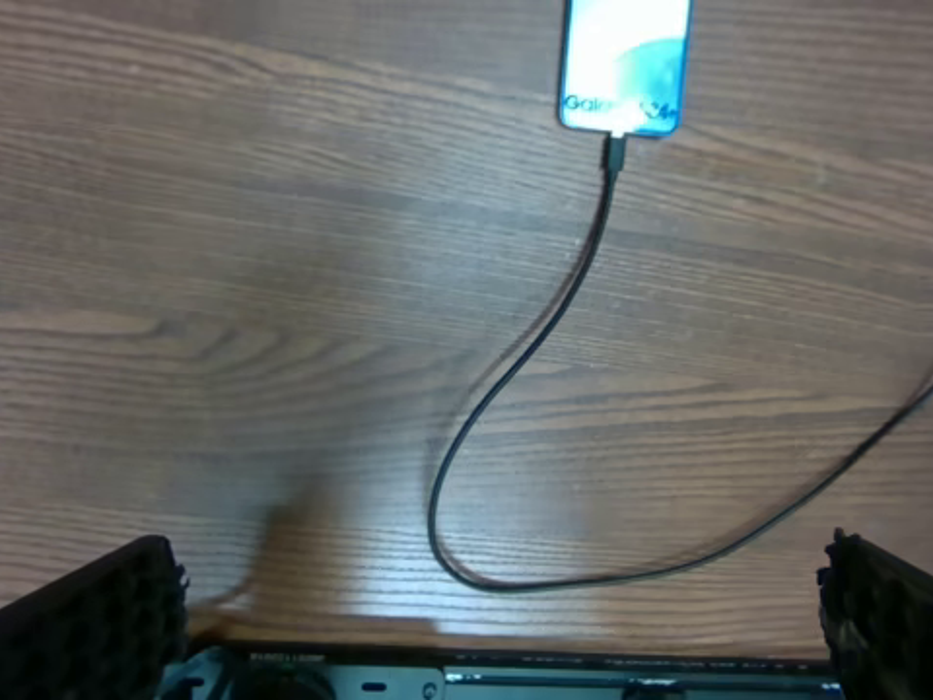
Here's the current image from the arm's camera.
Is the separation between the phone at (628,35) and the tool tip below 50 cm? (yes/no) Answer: Yes
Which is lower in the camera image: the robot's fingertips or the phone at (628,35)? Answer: The robot's fingertips
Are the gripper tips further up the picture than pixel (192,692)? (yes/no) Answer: Yes
